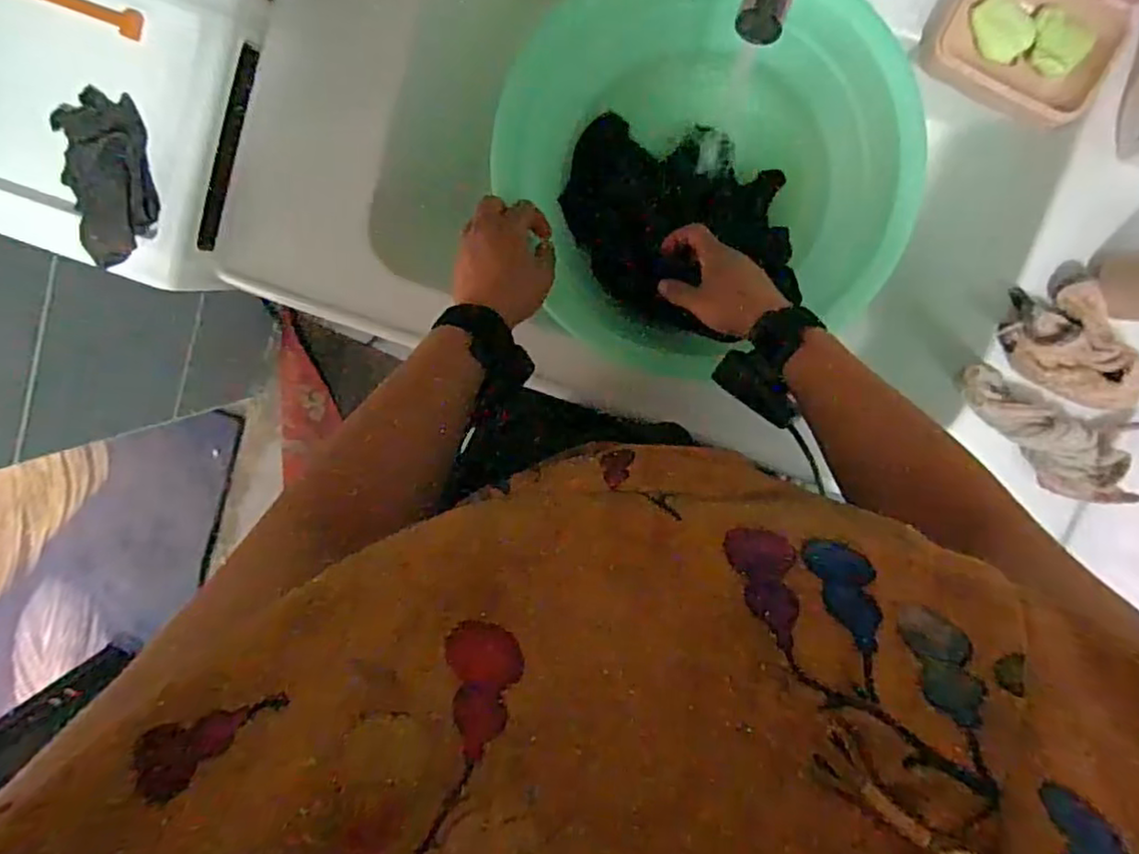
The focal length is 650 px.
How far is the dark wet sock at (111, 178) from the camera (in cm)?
53.1
